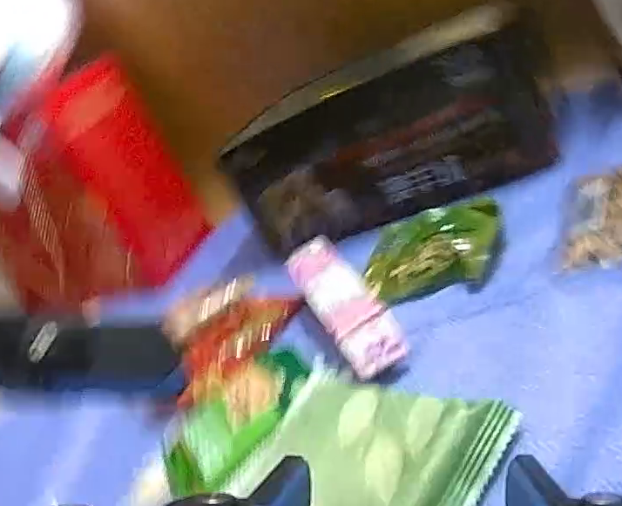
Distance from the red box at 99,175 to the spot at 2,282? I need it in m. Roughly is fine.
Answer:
I get 0.23 m.
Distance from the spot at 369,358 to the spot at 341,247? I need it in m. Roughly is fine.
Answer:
I get 0.16 m.
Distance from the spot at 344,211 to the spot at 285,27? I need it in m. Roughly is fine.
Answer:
I get 0.20 m.
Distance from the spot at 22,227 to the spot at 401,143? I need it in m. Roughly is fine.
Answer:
I get 0.40 m.
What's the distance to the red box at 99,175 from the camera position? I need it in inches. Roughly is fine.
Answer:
Approximately 21 in.
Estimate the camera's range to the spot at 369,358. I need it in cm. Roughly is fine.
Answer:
It's about 24 cm away.
